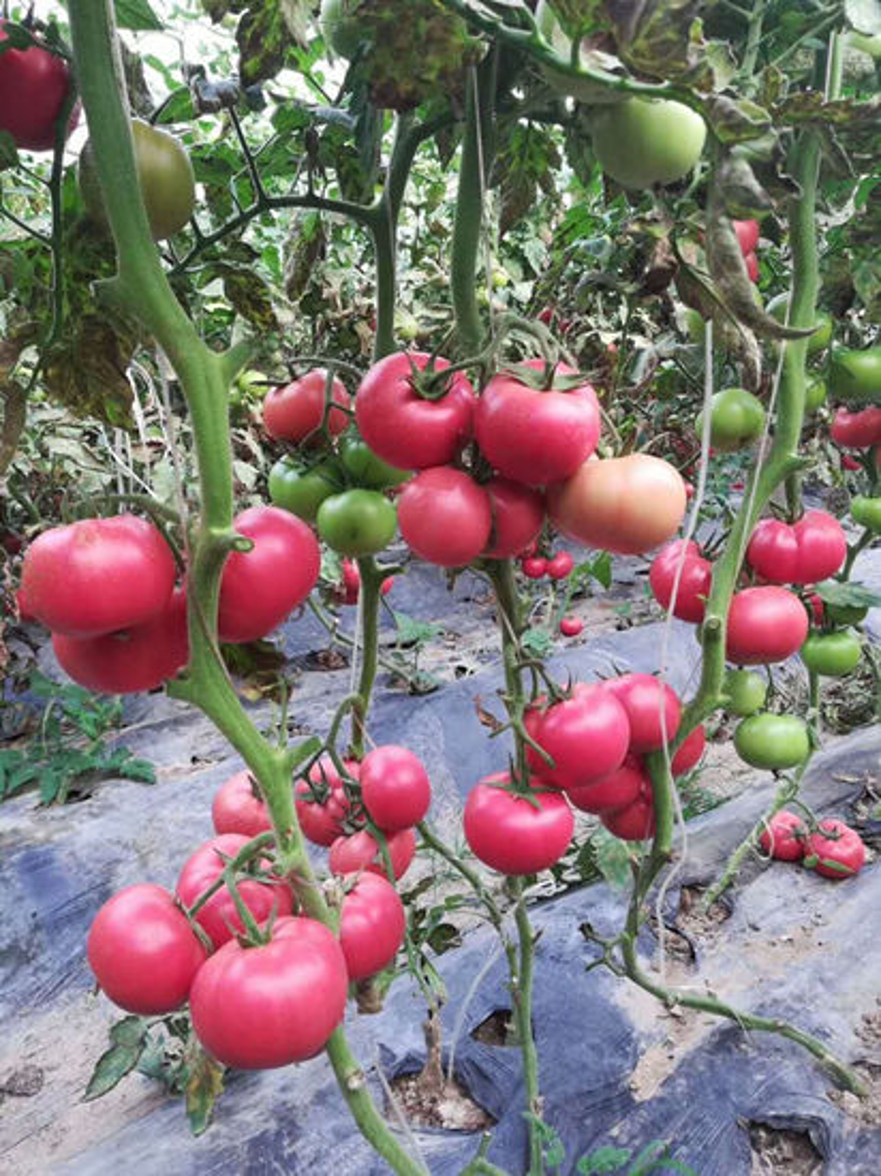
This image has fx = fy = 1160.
Prompt: If you measured from the camera, would point 734,133 or point 360,907 be closer?
Response: point 734,133

Prompt: What is the depth value of the green tomato near 152,180?
Response: 67.2 centimeters

Prompt: For point 311,441 and point 454,490, how much farther from the camera is the first?
Response: 18.9 centimeters

